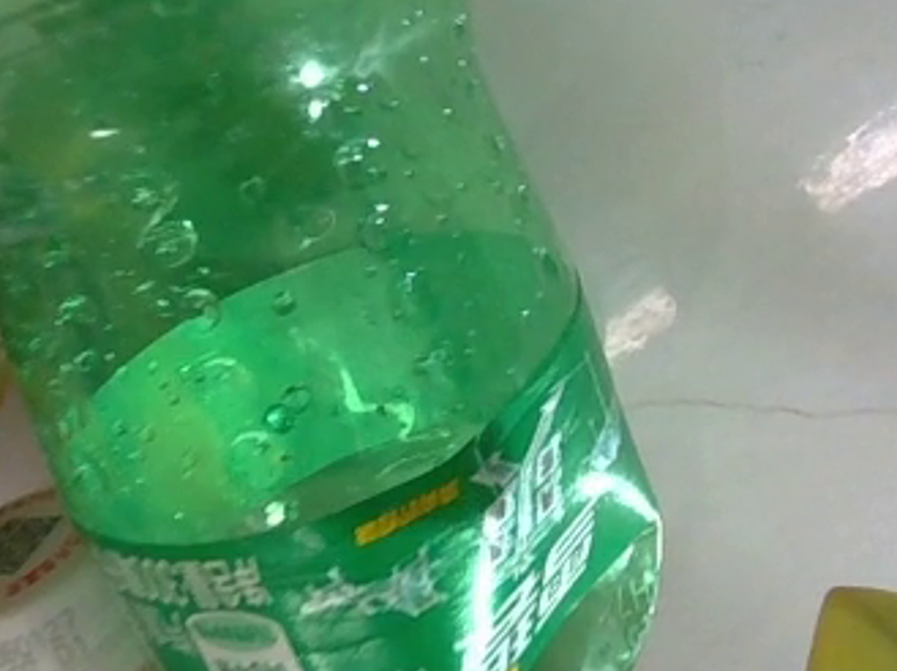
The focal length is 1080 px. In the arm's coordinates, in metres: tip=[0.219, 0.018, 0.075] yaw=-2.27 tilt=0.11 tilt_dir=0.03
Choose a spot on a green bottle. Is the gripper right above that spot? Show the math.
Green bottle: pixel (265, 312)
Where the gripper would land: (390, 597)
Gap right in the image ~ -0.012 m
Gap up in the image ~ 0.024 m
Image right, in the arm's axes = (cos(yaw), sin(yaw)) = (cos(-2.27), sin(-2.27)) = (-0.644, -0.765)
Image up, in the arm's axes = (-sin(yaw), cos(yaw)) = (0.765, -0.644)
Move = gap right * image right + gap up * image up = -0.012 * (-0.644, -0.765) + 0.024 * (0.765, -0.644) = (0.026, -0.006) m
New position = tip + move = (0.219, 0.018) + (0.026, -0.006) = (0.245, 0.012) m
Distance to move = sqrt(0.026**2 + (-0.006)**2) = 0.027 m
Lined up (within 0.02 m)? 0.027 >= 0.02, so no
